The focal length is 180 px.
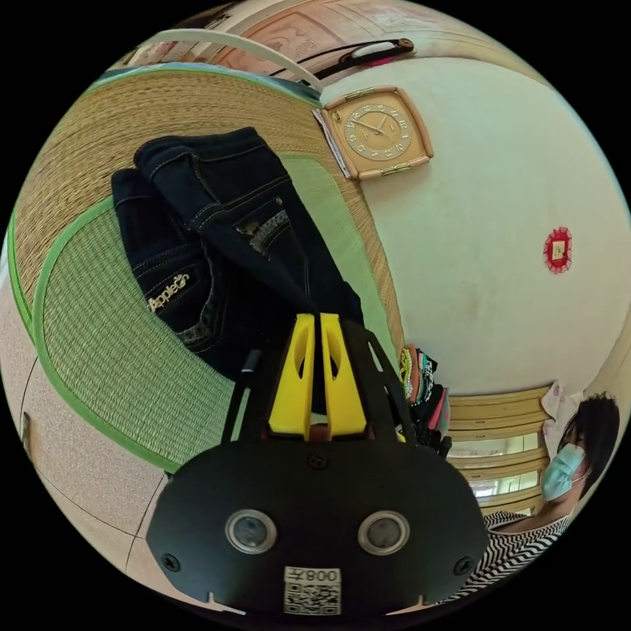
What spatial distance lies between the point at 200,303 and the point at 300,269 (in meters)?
0.222

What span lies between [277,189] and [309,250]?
0.151m

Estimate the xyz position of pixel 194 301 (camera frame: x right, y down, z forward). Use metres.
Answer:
(-0.158, -0.026, 0.203)

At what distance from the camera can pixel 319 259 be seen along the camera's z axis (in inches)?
17.01

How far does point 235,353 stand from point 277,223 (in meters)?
0.249

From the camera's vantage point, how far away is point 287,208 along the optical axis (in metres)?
0.337

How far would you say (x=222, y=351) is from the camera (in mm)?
241

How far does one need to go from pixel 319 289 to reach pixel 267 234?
7.02 inches

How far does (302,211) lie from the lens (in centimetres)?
37.2

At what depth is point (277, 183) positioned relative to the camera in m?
0.302

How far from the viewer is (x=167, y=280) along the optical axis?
174mm

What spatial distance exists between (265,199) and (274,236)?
0.074 m

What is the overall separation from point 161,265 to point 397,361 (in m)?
1.288

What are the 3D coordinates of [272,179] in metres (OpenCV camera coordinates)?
(-0.092, -0.279, 0.292)

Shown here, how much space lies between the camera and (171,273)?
176 mm

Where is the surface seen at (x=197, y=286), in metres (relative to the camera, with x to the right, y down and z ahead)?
(-0.155, -0.044, 0.203)

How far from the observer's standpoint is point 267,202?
0.294 metres

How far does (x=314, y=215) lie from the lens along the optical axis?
50.1cm
